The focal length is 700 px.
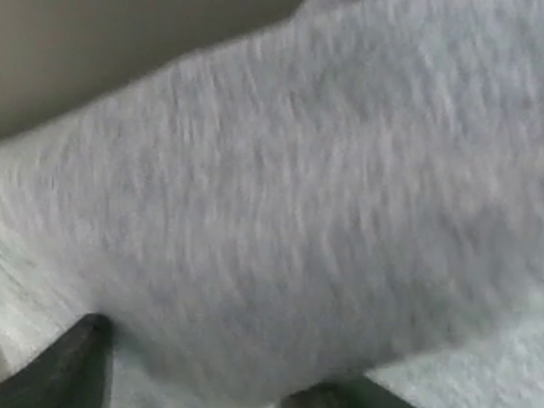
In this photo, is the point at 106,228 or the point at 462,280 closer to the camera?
the point at 462,280

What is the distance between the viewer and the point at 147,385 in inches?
5.54

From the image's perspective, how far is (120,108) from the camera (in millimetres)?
129

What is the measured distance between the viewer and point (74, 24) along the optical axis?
13.3 cm

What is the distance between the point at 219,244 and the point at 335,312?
0.075 feet

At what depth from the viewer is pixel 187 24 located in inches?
4.99

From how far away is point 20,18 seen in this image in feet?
0.446

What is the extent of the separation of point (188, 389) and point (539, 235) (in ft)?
0.233

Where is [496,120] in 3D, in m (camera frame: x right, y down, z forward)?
(0.032, -0.012, 0.105)

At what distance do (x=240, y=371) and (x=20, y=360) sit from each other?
0.067 m

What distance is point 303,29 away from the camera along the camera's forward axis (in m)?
0.115

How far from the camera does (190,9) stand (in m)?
0.126

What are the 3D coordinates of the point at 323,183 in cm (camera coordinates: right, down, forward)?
(0.8, -0.3, 11.4)

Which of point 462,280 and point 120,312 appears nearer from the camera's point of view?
point 462,280

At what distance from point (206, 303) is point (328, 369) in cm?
2.5

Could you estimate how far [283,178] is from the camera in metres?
0.116

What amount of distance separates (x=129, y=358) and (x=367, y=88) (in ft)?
0.234

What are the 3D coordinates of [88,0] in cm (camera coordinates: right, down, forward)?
(-3.5, -3.8, 13.0)

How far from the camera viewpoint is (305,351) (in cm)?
12.4

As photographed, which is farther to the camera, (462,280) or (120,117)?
(120,117)

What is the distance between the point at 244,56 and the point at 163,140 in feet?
0.067
